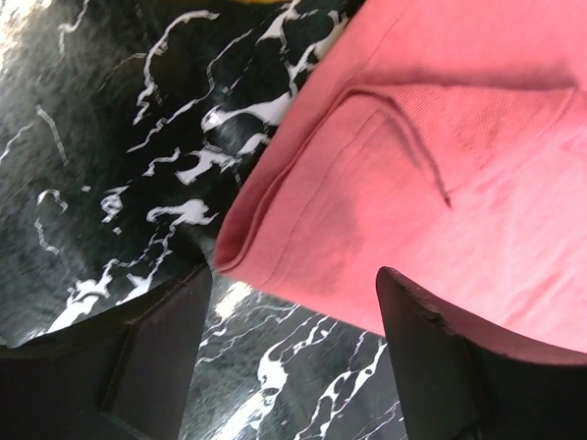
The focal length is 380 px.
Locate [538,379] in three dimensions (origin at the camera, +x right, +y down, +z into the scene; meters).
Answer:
(0.034, 0.022, 0.052)

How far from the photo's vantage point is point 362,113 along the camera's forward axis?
137 mm

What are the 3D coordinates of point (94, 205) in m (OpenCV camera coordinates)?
(-0.065, -0.005, 0.125)

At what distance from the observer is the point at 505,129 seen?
0.475 ft

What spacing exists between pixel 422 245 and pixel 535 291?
0.121m

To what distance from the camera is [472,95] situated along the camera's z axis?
0.141 metres

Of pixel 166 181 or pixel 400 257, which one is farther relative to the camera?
pixel 400 257

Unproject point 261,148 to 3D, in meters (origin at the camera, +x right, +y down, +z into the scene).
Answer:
(-0.011, -0.025, 0.138)

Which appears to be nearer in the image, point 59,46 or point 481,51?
point 59,46

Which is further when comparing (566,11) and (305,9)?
(566,11)

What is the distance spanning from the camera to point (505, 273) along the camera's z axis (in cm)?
22.5

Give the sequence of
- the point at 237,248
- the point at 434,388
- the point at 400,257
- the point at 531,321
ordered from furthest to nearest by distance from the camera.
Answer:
the point at 531,321
the point at 400,257
the point at 237,248
the point at 434,388

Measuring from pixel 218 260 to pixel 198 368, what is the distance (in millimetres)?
64

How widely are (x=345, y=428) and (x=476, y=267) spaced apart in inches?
5.25

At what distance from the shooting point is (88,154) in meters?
0.118

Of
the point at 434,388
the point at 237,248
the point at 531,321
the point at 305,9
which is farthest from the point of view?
the point at 531,321

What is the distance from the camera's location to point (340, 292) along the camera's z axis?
0.555ft

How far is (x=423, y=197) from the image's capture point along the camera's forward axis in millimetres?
165

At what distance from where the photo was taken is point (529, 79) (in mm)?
165

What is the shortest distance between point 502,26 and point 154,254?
0.524ft

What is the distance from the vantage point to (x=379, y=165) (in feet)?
0.492

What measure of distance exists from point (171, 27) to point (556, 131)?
0.144 metres
